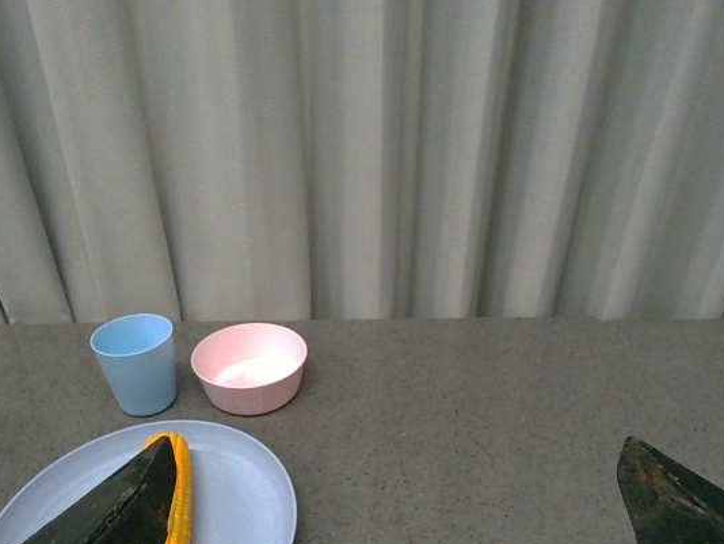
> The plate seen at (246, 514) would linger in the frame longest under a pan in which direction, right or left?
left
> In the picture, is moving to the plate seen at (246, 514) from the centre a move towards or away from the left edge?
towards
